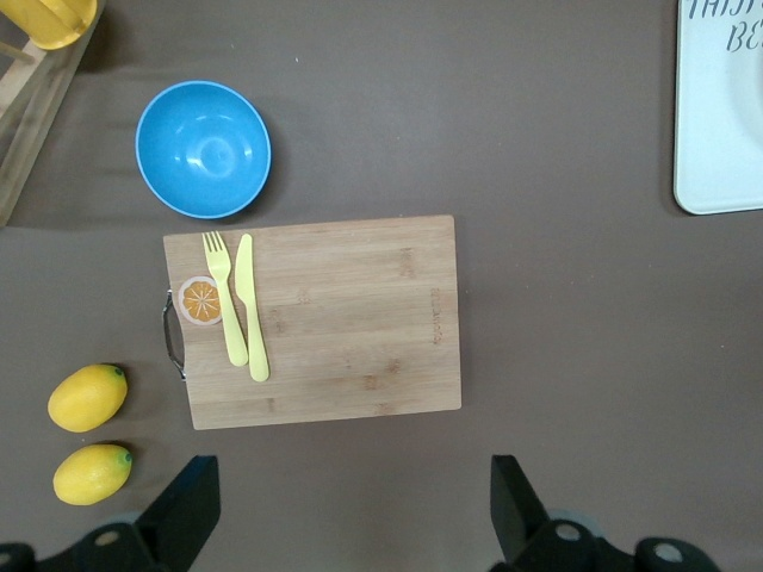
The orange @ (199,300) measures 44 mm across.
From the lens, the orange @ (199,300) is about 527 mm away.
